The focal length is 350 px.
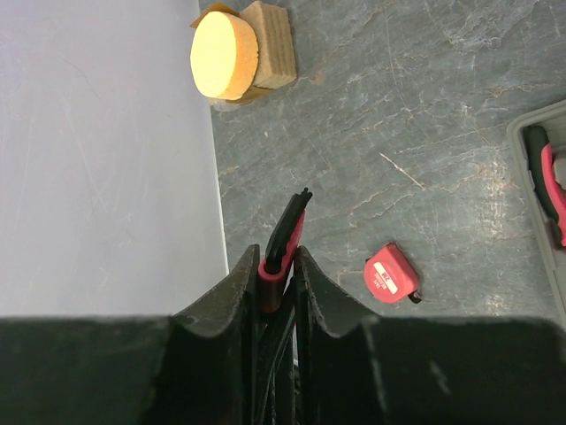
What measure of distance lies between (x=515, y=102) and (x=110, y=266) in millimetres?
624

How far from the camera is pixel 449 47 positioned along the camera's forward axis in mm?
335

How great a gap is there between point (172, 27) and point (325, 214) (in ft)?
1.570

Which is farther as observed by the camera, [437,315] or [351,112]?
[351,112]

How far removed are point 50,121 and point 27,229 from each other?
17.0 cm

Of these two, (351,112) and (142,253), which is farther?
(142,253)

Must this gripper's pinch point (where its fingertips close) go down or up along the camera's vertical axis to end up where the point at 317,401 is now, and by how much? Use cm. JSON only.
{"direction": "down", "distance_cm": 2.1}

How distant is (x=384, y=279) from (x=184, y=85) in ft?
1.739

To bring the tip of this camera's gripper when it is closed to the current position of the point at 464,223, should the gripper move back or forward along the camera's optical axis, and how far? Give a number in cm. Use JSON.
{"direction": "forward", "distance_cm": 20.4}

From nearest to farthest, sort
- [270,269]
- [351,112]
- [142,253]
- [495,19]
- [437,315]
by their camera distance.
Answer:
1. [270,269]
2. [495,19]
3. [437,315]
4. [351,112]
5. [142,253]

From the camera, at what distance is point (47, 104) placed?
1.732 ft

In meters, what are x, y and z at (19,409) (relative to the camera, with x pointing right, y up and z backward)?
(-0.023, -0.017, -0.030)

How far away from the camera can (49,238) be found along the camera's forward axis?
542mm

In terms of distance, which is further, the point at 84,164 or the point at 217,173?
the point at 217,173

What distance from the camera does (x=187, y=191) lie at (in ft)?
2.309

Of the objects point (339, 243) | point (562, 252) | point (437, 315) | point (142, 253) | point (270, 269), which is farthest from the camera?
point (142, 253)

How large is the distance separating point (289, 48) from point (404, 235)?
0.289 m

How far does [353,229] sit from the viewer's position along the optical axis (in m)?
0.456

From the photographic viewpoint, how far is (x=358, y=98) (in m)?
0.416

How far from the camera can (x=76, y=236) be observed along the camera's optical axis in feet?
1.867

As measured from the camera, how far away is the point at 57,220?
21.59 inches

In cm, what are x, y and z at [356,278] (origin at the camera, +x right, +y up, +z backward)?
(10.1, -8.7, -46.5)

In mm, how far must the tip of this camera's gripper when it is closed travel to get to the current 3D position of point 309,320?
67

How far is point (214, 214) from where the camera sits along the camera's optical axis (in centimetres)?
74.1

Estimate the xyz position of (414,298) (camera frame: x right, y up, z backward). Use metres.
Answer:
(0.153, -0.098, -0.396)

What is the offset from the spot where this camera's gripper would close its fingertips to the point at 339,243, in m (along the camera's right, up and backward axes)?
(0.081, -0.024, -0.327)

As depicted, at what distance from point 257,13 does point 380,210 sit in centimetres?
29.6
